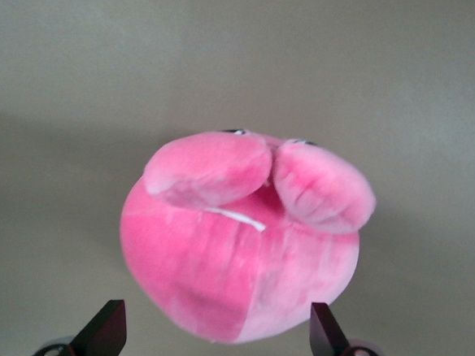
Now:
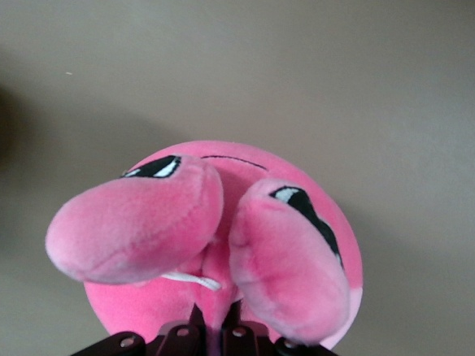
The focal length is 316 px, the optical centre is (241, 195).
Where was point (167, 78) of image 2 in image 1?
[61, 27]
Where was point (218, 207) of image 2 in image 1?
moved
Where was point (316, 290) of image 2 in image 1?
moved
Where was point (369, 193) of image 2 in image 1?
[351, 144]
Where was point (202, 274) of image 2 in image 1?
moved
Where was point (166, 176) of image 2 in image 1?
moved
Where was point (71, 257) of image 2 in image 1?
moved
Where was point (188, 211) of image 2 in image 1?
moved
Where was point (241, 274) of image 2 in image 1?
moved
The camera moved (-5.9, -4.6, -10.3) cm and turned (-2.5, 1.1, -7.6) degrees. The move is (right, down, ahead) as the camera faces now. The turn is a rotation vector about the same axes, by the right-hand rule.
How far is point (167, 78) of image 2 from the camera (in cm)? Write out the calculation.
Match in image 1: (61, 27)
Lens distortion: small
Without the rotation = (61, 27) rotated by (2.5, -1.1, 7.6) degrees = (74, -17)
Parallax in y = -17 - 78 = -95 px
Pixels from centre = -17 - 195 = -212 px
Depth = (focal length · move down - pixels from centre · move ahead) / parallax = (316 · (-4.6) - (-212) · (-10.3)) / (-95) = (-1453.6 - 2183.6) / (-95) = -3637.2 / (-95) = 38.3 cm
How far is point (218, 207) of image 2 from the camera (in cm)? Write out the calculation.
Match in image 1: it moved, so can't triangulate
Estimated depth ≈ 11.2 cm
